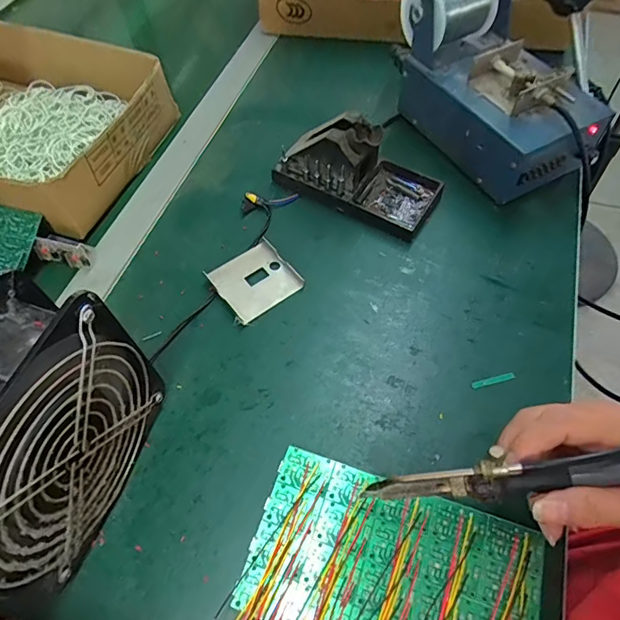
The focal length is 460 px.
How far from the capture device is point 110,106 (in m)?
0.567

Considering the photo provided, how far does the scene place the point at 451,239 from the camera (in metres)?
0.442

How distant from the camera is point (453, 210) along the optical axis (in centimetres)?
46.6

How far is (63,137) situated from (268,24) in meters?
0.358

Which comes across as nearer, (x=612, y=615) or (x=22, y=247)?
(x=612, y=615)

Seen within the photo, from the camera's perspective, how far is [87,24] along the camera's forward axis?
3.668ft

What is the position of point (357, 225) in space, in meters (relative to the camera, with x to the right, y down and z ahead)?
(0.048, -0.086, 0.465)

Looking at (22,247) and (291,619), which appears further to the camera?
(22,247)

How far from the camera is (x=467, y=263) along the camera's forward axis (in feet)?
1.410

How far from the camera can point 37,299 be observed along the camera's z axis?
27.0 centimetres

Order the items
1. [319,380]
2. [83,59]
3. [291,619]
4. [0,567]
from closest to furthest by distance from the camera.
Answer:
[0,567] < [291,619] < [319,380] < [83,59]

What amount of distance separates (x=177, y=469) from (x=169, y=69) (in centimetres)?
113.6

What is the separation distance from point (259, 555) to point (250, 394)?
0.116 metres

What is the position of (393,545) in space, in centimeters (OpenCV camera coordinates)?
(5.4, 15.1, 29.4)

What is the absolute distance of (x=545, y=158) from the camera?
438mm

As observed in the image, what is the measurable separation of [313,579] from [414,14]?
53.8cm

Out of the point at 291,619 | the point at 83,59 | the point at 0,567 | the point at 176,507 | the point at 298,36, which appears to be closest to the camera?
the point at 0,567

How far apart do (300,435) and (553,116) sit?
0.374 metres

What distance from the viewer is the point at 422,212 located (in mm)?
453

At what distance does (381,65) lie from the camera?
604 mm

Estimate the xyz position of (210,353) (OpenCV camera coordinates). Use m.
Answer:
(-0.084, 0.037, 0.386)

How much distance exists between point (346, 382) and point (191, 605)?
184 mm
